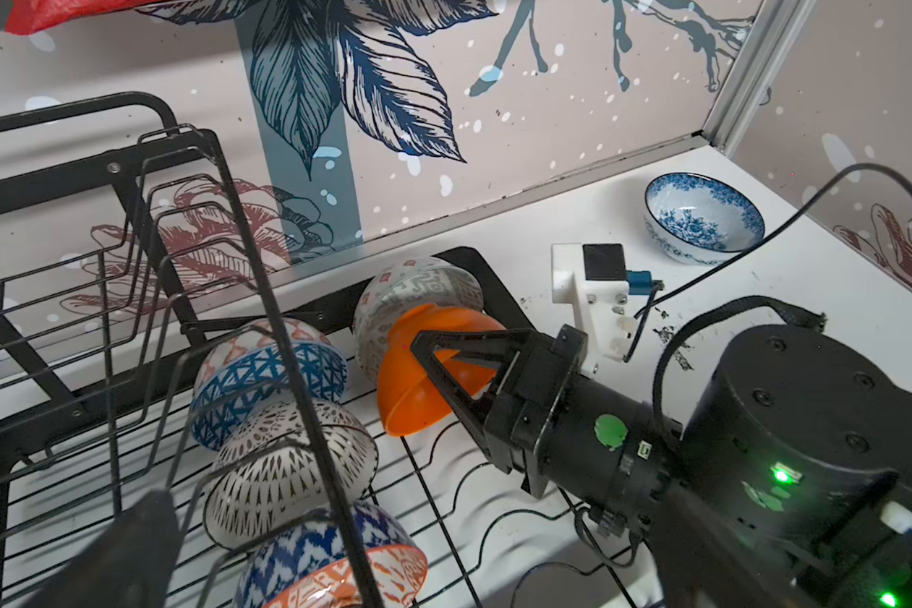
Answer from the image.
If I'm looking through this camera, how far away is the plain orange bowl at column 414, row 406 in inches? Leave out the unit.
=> 13.9
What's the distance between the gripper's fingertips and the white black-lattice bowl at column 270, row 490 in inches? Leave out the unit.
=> 10.4
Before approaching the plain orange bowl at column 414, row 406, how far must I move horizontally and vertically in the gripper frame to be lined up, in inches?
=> right by 0.2, down by 7.0
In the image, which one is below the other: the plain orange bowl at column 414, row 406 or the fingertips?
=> the fingertips
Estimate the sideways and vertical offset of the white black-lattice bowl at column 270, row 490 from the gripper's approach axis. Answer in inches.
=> left by 3.6, down by 7.7
